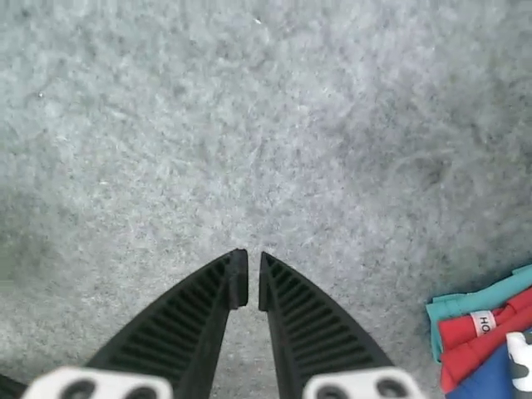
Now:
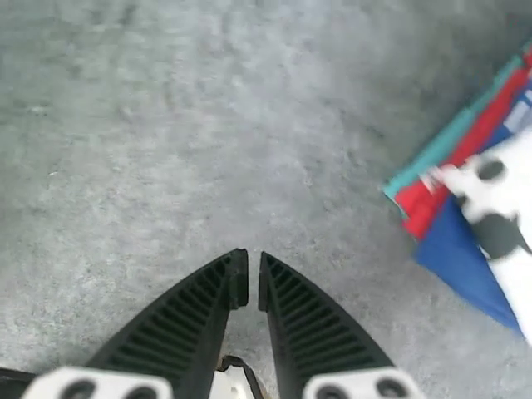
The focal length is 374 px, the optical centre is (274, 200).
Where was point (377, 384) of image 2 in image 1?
on the gripper
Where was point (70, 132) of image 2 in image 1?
[139, 149]
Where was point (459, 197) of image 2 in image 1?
[517, 365]
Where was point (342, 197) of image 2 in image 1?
[383, 298]
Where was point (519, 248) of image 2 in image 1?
out of view
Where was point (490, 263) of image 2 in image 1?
out of view
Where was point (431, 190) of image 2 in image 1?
[480, 334]
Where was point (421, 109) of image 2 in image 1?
[489, 246]
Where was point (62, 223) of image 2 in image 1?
[89, 233]
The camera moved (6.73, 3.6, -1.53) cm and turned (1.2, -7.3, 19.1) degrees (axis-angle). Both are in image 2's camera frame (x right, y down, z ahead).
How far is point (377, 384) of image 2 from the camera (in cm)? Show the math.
Same point in image 1: it moves with the camera, so can't triangulate
Estimated depth ≈ 7.4 cm
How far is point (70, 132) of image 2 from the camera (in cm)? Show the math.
Same point in image 1: (139, 149)
Lens distortion: small
Corrected for the turn = (139, 149) rotated by (-1.2, 7.3, -19.1) degrees = (183, 196)
Shift in x = 183 - 70 = 113 px
Pixels from centre = 183 - 274 = -91 px
Depth = (focal length × move right - pixels from centre × move ahead) / shift = (374 × 6.73 - (-91) × (-1.53)) / 113 = (2517.02 - 139.23) / 113 = 2377.79 / 113 = 21.0 cm
